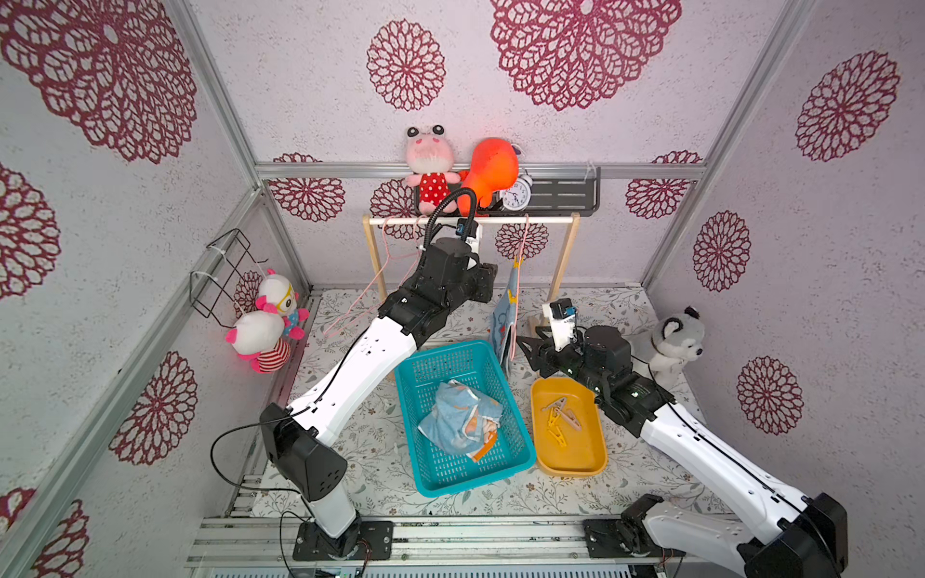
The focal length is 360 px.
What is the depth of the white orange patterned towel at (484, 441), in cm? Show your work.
Endpoints: (476, 462), (493, 420)
True span ≈ 10.6 cm
Apparent span = √((493 − 476)² + (462 − 420)²) = 45 px
Distance from the camera = focal length × true span / apparent span = 360 × 10.6 / 45 = 84.8 cm
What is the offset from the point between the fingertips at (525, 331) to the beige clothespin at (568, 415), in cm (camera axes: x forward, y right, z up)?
17.2, 14.1, -22.1
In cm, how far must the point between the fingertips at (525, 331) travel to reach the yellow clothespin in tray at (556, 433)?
31.5
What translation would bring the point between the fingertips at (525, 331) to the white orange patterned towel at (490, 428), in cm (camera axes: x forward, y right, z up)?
14.3, -6.1, -24.6
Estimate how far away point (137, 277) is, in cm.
62.2
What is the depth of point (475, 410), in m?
0.869
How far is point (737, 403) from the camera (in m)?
0.880
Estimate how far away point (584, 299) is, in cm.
121.2
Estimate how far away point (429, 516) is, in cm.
79.2
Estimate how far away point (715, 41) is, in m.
0.753
